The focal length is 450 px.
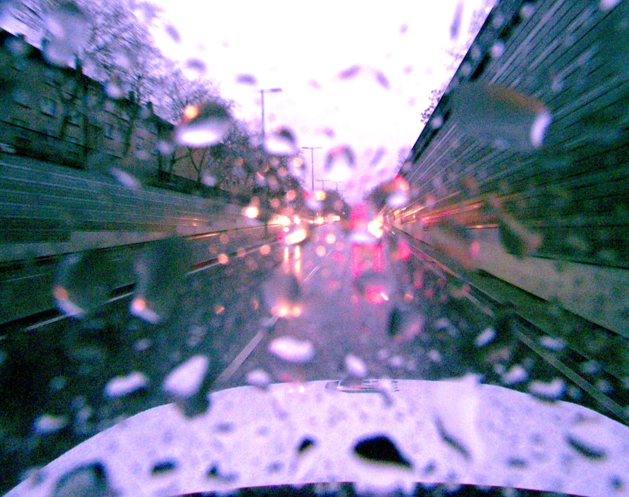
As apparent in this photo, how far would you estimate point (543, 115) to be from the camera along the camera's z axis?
644 cm

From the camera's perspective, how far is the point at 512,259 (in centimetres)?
820

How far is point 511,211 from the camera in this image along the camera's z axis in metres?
8.15

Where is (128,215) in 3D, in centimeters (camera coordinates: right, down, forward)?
(-1097, -203, 2766)

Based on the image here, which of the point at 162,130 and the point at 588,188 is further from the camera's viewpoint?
the point at 162,130

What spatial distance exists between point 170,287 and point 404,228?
835 inches

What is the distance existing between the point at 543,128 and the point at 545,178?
2.56ft

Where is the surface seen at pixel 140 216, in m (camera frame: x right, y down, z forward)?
(-10.82, -2.06, 29.14)

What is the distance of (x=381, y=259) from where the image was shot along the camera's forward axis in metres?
24.4

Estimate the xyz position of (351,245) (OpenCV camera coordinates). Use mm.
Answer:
(2103, -194, 24424)

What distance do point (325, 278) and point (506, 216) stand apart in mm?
4493

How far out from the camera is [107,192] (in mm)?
25553

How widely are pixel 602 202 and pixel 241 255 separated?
45.3 ft

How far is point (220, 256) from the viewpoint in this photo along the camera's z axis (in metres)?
16.1

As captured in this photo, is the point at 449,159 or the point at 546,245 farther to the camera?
the point at 449,159

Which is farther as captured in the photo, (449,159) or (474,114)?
(449,159)

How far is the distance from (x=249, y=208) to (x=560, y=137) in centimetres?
5100

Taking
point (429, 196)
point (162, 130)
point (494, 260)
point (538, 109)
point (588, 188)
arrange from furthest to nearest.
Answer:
point (162, 130), point (429, 196), point (494, 260), point (538, 109), point (588, 188)

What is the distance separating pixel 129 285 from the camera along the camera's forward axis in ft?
32.3

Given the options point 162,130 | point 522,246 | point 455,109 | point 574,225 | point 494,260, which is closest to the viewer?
point 574,225

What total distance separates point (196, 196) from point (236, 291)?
3025 centimetres

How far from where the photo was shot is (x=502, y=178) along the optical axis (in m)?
8.64

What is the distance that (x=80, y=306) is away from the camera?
26.2 feet
